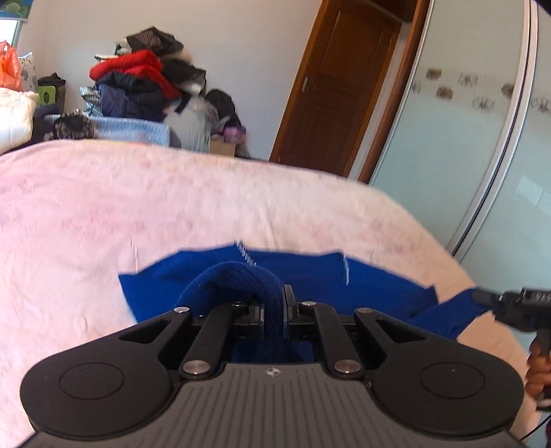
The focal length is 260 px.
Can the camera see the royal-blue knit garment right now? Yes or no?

yes

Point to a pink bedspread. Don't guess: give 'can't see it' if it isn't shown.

(103, 224)

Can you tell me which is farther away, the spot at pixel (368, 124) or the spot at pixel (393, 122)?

The spot at pixel (368, 124) is deeper.

